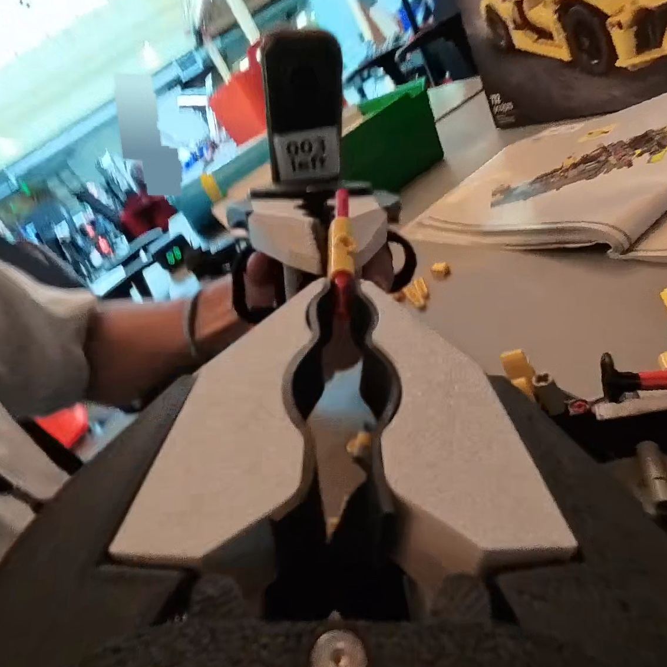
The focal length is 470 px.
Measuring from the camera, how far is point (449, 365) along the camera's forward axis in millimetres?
97

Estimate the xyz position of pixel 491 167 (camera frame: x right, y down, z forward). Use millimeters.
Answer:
(175, -183, 518)

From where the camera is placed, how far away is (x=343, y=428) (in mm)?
302

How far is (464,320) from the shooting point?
1.065 feet

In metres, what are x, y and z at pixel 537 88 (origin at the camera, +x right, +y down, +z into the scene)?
(0.233, -0.279, 0.534)

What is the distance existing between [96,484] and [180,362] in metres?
0.354

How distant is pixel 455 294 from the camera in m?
0.359

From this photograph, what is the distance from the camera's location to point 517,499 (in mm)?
70

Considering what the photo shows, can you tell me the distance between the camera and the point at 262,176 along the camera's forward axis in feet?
2.372

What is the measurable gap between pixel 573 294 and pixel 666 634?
262 mm

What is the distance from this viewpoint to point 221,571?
0.210 ft

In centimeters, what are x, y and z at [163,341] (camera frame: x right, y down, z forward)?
(-14.6, 0.7, 41.4)

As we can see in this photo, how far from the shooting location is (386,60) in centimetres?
164.5

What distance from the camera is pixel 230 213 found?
0.772ft
